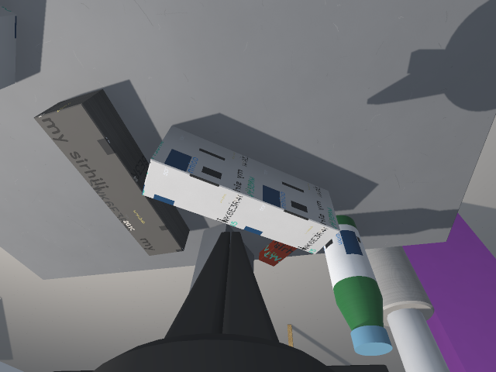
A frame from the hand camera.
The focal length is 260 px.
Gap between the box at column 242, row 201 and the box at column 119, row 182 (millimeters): 17
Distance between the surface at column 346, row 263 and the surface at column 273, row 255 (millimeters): 107
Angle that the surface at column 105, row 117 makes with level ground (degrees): 90
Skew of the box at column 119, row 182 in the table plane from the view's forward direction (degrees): 19
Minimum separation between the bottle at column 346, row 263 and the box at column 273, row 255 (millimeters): 29
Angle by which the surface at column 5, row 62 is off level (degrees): 90
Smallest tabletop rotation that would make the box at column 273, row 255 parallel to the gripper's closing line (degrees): 56
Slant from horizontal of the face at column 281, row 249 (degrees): 0
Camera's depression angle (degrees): 51
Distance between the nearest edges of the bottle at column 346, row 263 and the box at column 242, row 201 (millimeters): 24
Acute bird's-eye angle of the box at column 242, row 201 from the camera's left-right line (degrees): 25
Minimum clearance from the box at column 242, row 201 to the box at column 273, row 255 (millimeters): 40
